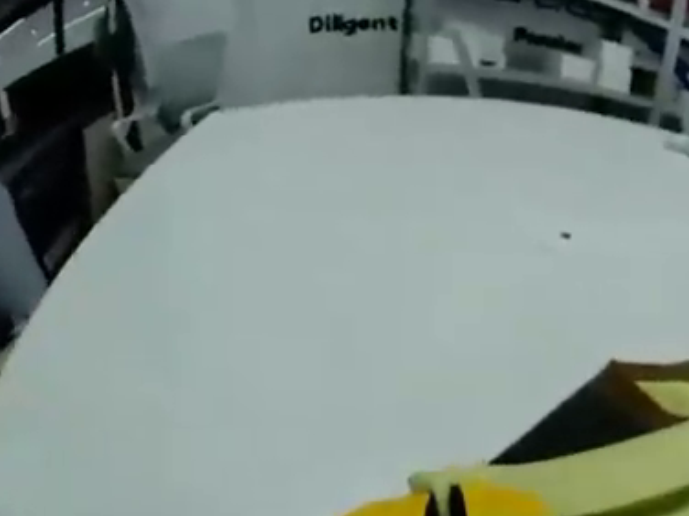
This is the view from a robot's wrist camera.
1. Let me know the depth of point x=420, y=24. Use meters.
1.602m.
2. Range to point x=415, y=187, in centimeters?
38.5cm.
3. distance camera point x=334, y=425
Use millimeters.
174mm.
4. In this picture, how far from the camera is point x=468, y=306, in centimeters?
23.5cm.
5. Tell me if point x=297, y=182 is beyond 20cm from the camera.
Yes.
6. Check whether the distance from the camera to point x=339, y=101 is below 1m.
Yes.
